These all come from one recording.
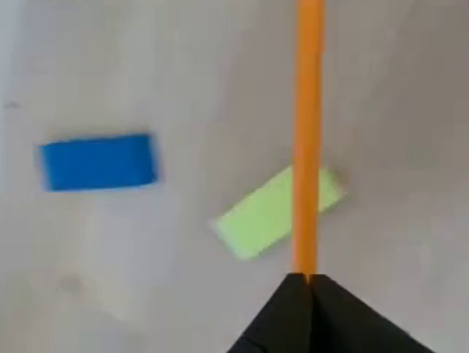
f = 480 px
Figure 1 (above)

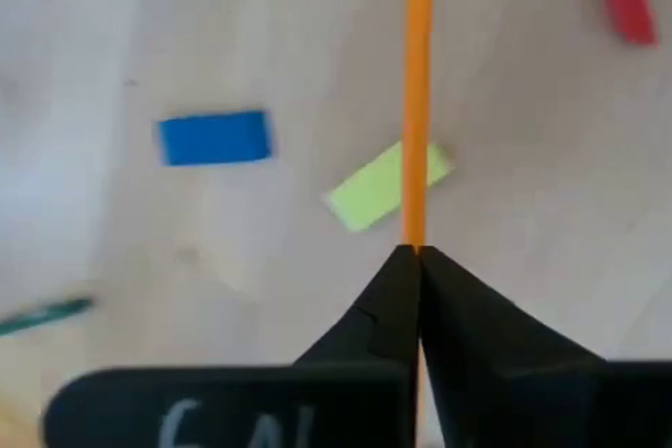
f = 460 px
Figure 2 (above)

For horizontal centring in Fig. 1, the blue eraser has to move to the right.
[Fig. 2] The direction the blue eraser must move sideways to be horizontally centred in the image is right.
